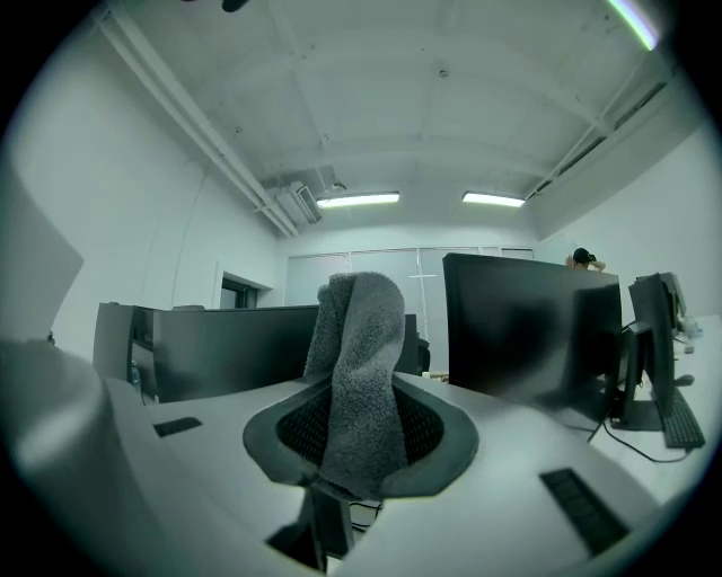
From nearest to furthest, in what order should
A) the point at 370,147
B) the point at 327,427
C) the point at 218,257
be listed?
the point at 327,427, the point at 218,257, the point at 370,147

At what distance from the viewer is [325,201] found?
2.265 meters

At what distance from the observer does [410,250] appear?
2869 millimetres

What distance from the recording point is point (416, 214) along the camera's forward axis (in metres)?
2.989

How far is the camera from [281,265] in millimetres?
3073

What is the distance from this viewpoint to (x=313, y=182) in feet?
9.017

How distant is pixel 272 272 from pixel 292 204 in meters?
1.277

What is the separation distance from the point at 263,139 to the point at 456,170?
3.175 meters

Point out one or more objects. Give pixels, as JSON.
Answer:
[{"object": "cloth", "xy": [359, 338]}]

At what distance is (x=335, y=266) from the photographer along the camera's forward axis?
2.953 meters

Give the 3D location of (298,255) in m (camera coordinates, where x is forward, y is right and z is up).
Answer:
(3.062, -1.189, 0.588)

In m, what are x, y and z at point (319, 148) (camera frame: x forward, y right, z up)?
(2.096, -0.625, 2.068)

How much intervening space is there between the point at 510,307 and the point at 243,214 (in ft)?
9.871

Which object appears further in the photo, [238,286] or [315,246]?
[315,246]

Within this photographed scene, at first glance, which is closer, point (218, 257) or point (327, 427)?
point (327, 427)

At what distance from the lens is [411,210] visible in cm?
301.5

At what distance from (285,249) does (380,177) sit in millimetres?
2251

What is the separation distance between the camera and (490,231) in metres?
2.806
